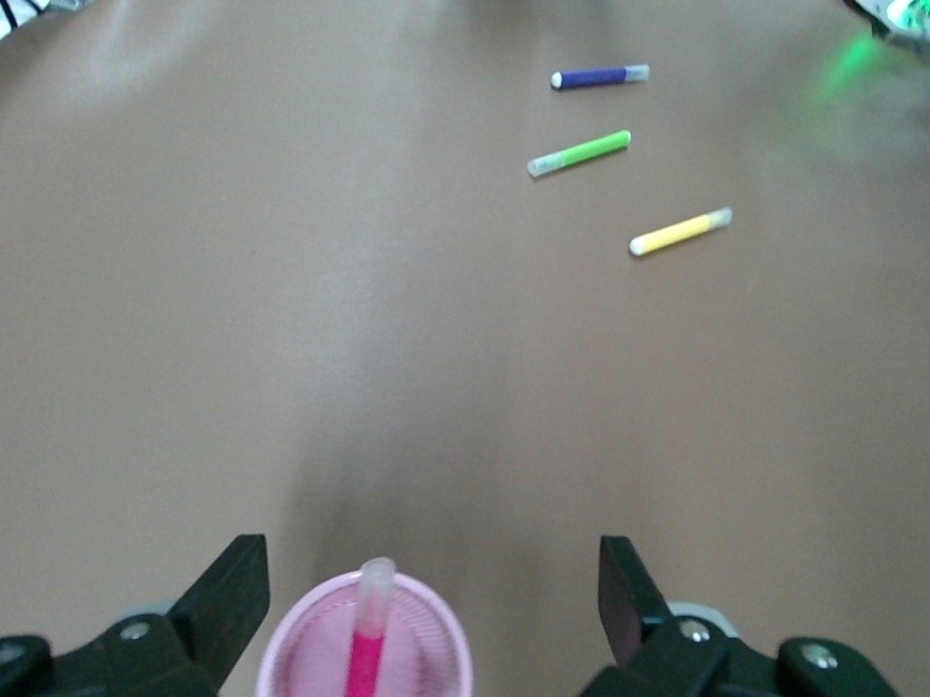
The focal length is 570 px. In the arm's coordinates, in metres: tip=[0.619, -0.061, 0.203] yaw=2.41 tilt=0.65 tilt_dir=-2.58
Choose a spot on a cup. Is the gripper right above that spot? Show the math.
Cup: at (438, 655)
Spot straight below the gripper: (389, 627)
Offset right in the image: about 0.023 m
Offset up in the image: about -0.017 m
Image right, in the arm's axes = (cos(yaw), sin(yaw)) = (cos(2.41), sin(2.41)) = (-0.744, 0.668)
Image up, in the arm's axes = (-sin(yaw), cos(yaw)) = (-0.668, -0.744)
Move = offset right * image right + offset up * image up = 0.023 * (-0.744, 0.668) + (-0.017) * (-0.668, -0.744) = (-0.006, 0.028) m
Goal = tip + move = (0.619, -0.061) + (-0.006, 0.028) = (0.613, -0.033) m
Length of the move = sqrt((-0.006)^2 + 0.028^2) = 0.029 m
Lined up (within 0.02 m)? 0.029 >= 0.02, so no
